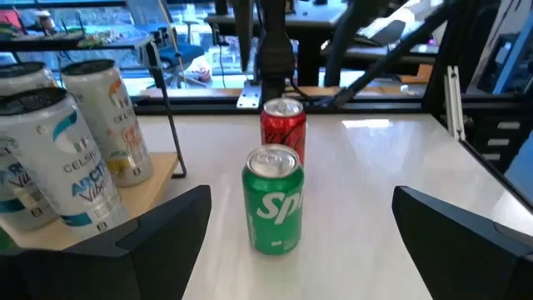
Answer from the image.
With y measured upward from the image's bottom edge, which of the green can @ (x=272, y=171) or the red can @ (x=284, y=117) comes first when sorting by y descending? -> the red can
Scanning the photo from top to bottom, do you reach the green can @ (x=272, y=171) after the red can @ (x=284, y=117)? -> yes
